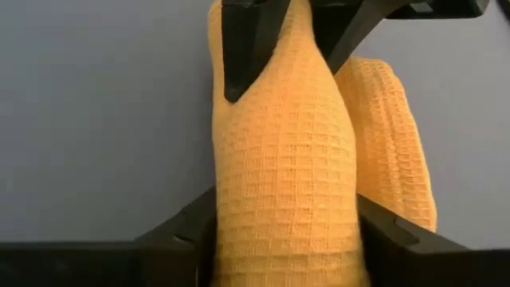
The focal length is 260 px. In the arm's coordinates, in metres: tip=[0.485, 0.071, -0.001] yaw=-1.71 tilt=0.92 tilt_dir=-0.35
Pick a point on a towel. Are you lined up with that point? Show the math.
Towel: at (279, 160)
Going straight down, the gripper lands at: (280, 188)
Error right in the picture ≈ -0.015 m
Error up in the picture ≈ -0.008 m (measured parallel to the ground, though from here the point appears above the landing spot)
Picture right, in the arm's axes = (cos(yaw), sin(yaw)) = (cos(-1.71), sin(-1.71)) = (-0.139, -0.990)
Picture up, in the arm's axes = (-sin(yaw), cos(yaw)) = (0.990, -0.139)
Move = error right × picture right + error up × picture up = -0.015 × (-0.139, -0.990) + (-0.008) × (0.990, -0.139) = (-0.006, 0.016) m
Target = tip + move = (0.485, 0.071) + (-0.006, 0.016) = (0.479, 0.087) m
Distance to move = √((-0.006)² + 0.016²) = 0.017 m
Lined up (within 0.02 m)? 0.017 < 0.02, so yes
